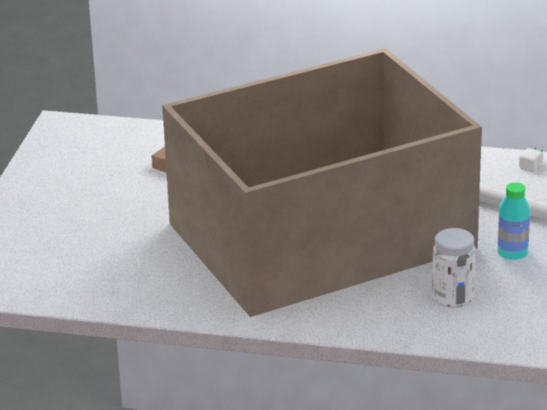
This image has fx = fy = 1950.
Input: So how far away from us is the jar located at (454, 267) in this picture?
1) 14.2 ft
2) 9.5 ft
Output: 2) 9.5 ft
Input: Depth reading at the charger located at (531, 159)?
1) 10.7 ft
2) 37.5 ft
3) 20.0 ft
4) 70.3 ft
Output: 1) 10.7 ft
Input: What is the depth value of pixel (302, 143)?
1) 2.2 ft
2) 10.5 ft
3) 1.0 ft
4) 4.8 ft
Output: 2) 10.5 ft
